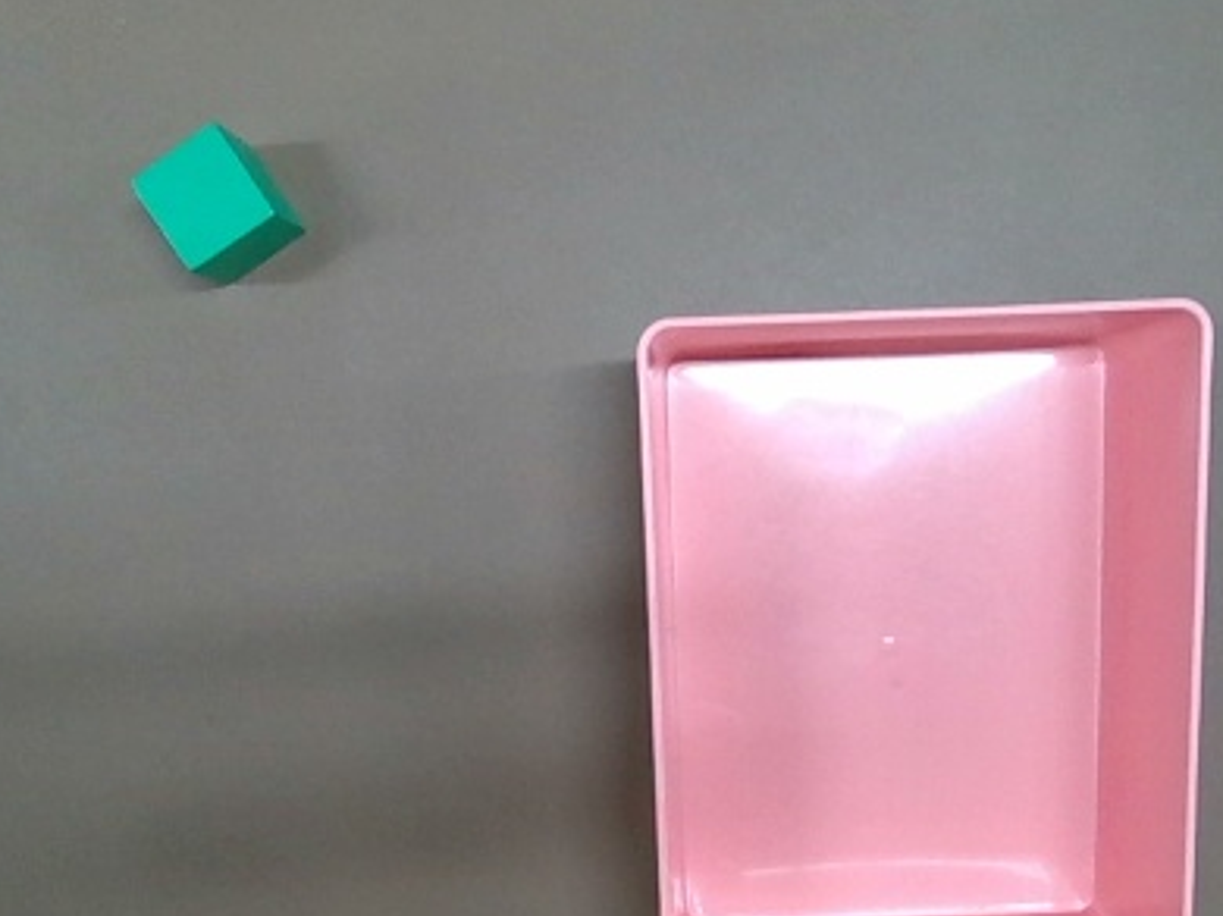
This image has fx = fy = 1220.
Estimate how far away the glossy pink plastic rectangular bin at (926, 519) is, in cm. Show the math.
Actual span ≈ 26.2 cm
Opposite edges: (654, 677), (1200, 656)
Span in the image = √((1200 − 654)² + (677 − 656)²) = 546 px
Distance from the camera = focal length × actual span ÷ span in the image = 1220 × 26.2 ÷ 546 = 58.5 cm
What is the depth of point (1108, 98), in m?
0.58
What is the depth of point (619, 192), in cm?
59.2
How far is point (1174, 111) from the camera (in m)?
0.58
